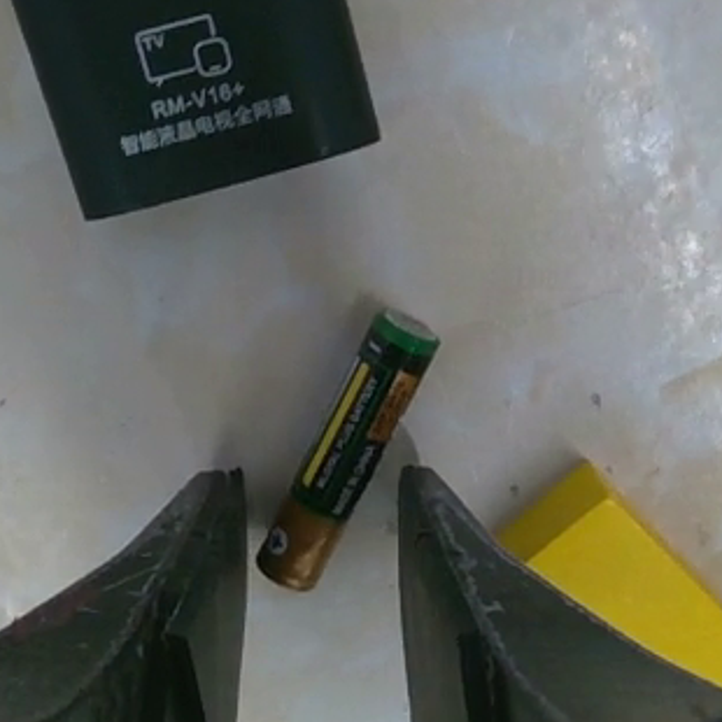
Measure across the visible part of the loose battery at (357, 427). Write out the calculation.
True size ≈ 4.5 cm
Edges: (279, 585), (411, 320)
Apparent size = √((411 - 279)² + (585 - 320)²) = 296 px
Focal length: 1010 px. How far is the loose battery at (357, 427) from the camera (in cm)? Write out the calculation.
Depth = focal length × true size / apparent size = 1010 × 4.5 / 296 = 15.4 cm
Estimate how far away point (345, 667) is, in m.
0.161
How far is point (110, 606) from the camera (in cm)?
9.1
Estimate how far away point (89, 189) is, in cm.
12.8
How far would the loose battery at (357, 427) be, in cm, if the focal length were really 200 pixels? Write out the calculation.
Depth = focal length × true size / apparent size = 200 × 4.5 / 296 = 3.0 cm
